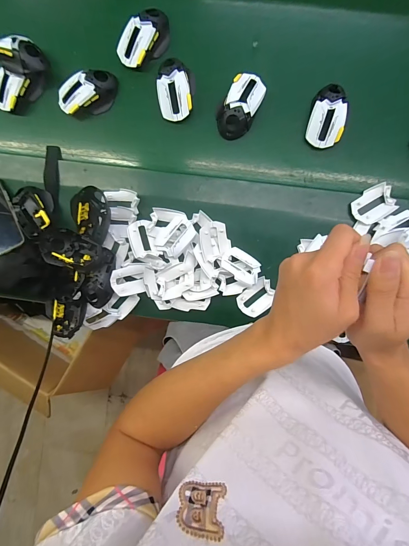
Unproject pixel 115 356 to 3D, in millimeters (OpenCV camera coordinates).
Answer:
(-237, 223, 759)

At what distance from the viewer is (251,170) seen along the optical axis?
56.3 centimetres

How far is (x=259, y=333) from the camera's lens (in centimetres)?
27.8

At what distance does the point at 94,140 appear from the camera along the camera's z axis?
1.893 ft

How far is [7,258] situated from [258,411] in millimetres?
518

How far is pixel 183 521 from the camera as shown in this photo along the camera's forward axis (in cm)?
20.1

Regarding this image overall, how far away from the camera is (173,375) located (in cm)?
30.9

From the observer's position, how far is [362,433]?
0.281 metres

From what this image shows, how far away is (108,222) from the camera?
554 millimetres

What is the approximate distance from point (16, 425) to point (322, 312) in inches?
62.89

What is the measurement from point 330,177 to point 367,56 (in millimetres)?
239

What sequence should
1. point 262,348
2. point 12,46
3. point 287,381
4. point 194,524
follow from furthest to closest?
point 12,46 > point 287,381 > point 262,348 > point 194,524

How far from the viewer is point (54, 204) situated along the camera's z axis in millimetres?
580

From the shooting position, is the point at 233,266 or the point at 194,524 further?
the point at 233,266

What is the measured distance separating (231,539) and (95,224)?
53.5 centimetres

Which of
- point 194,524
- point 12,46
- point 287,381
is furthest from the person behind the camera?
point 12,46

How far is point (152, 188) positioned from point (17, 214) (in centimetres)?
26.5

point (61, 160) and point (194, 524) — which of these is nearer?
point (194, 524)

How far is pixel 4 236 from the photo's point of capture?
546mm

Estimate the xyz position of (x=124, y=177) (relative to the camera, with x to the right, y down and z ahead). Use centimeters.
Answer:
(-16.1, -19.2, 57.0)

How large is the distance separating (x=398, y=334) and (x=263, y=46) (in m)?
0.572

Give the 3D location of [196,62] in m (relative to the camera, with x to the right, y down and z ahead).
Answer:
(-0.016, -0.410, 0.551)

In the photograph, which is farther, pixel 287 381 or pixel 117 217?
pixel 117 217
